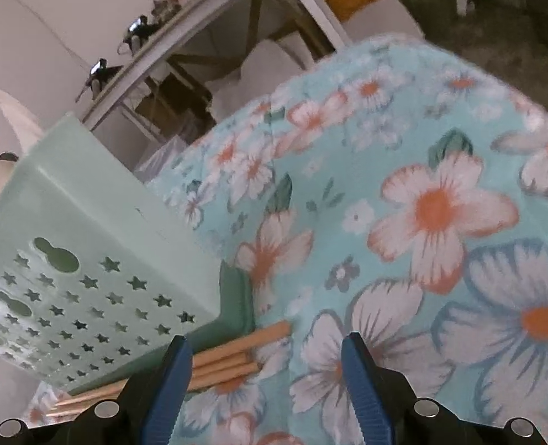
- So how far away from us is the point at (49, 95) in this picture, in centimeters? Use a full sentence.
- Relative to the camera, the point at (49, 95) sits at a depth of 183.1 cm.
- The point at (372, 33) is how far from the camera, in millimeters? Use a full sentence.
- Seen from the camera, the point at (372, 33) lies at a depth of 1426 mm.
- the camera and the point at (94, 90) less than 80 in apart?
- yep
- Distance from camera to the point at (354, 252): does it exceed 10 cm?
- yep
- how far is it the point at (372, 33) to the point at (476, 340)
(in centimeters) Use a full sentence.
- The point at (372, 33) and the point at (476, 340) are 169.9 cm apart.
